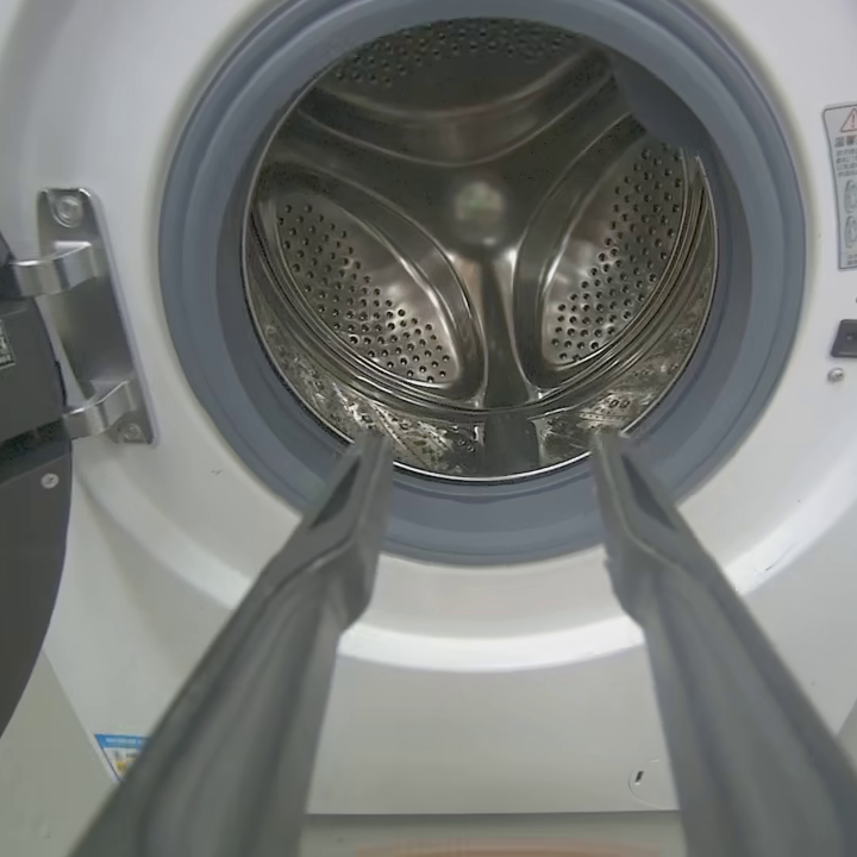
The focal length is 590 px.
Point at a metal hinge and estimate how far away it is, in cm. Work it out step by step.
Location: (64, 277)
Edge pixels: (43, 190), (102, 433)
Span in the image = sqrt((102 - 43)**2 + (433 - 190)**2) = 250 px
Physical span ~ 12.4 cm
Distance from the camera = focal length * physical span / span in the image = 590 * 12.4 / 250 = 29.3 cm
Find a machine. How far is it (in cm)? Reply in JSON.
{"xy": [170, 239], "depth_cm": 29.2}
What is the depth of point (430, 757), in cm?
47.3
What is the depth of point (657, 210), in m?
0.689
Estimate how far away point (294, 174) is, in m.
0.658
